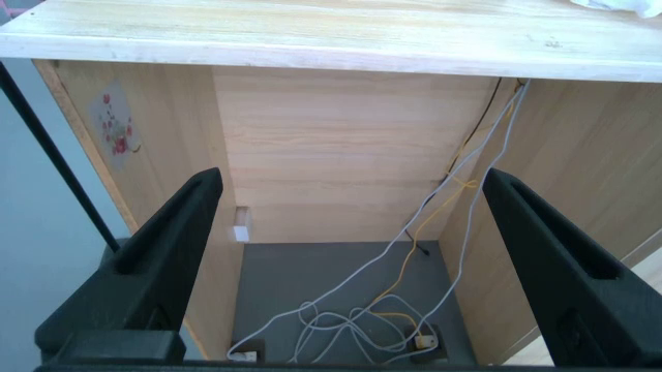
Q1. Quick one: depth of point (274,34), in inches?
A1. 10.9

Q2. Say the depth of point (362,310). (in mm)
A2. 1113

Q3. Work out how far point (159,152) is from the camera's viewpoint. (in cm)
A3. 49.6

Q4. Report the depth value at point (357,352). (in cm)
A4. 104.1

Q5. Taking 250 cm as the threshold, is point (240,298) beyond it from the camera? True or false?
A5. false

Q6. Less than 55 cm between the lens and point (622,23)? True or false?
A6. true

